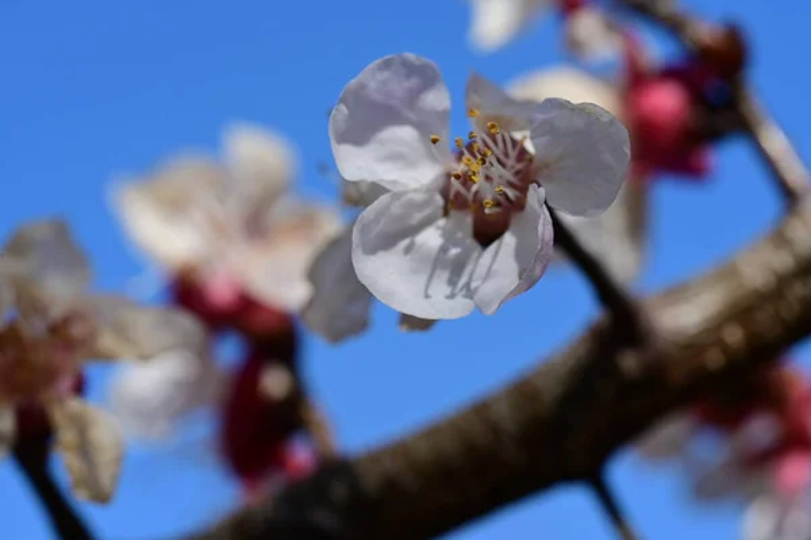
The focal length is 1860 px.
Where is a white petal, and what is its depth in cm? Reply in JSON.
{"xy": [392, 123], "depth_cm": 15.4}
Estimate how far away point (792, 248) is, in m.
0.211
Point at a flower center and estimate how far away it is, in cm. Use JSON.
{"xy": [488, 177], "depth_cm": 15.7}
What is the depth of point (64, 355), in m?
0.193
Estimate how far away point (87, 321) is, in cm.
19.5
